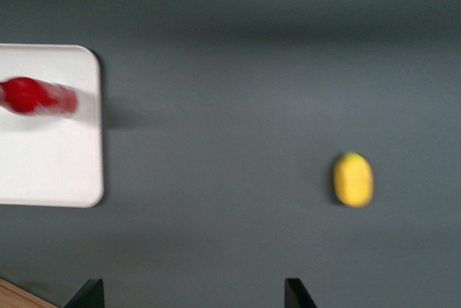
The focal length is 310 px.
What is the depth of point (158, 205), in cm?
54.2
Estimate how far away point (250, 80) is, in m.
0.506
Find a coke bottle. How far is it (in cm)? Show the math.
Pixel: (23, 95)
Opposite edges: (21, 77), (21, 114)
Apparent size = 114 - 77 = 37 px
Physical size: about 4.6 cm
Distance = focal length * physical size / apparent size = 310 * 4.6 / 37 = 38.5 cm
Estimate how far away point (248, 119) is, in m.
0.516
